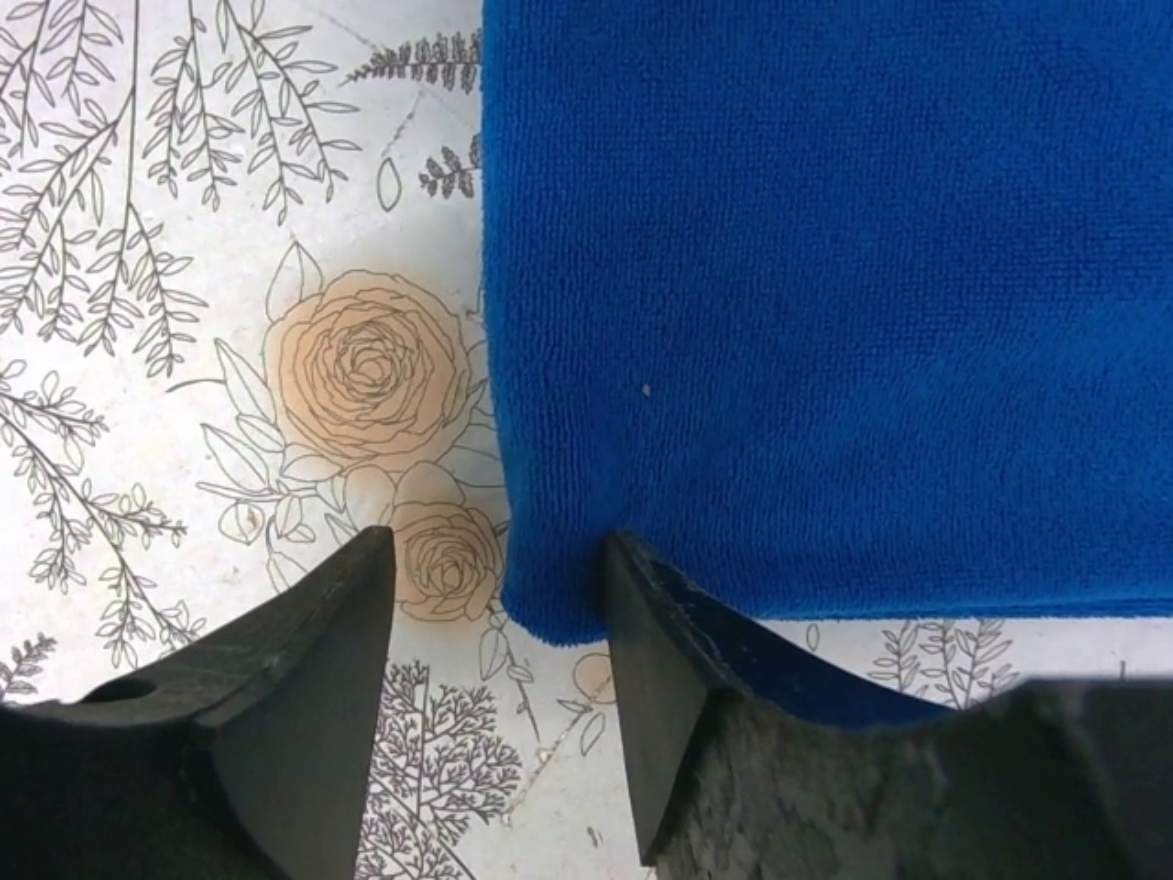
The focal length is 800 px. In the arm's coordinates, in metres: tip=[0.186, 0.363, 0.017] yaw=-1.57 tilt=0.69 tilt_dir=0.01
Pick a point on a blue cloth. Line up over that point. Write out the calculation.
Blue cloth: pixel (878, 233)
Going straight down, the gripper lands at: (497, 521)
Error right in the image ≈ 0.067 m
Error up in the image ≈ 0.056 m
Image right, in the arm's axes = (cos(yaw), sin(yaw)) = (cos(-1.57), sin(-1.57)) = (0.001, -1.000)
Image up, in the arm's axes = (-sin(yaw), cos(yaw)) = (1.000, 0.001)
Move = error right × image right + error up × image up = 0.067 × (0.001, -1.000) + 0.056 × (1.000, 0.001) = (0.056, -0.067) m
Target = tip + move = (0.186, 0.363) + (0.056, -0.067) = (0.242, 0.296) m
Distance to move = √(0.056² + (-0.067)²) = 0.087 m
Lined up before the move (within 0.02 m)? 0.087 ≥ 0.02, so no
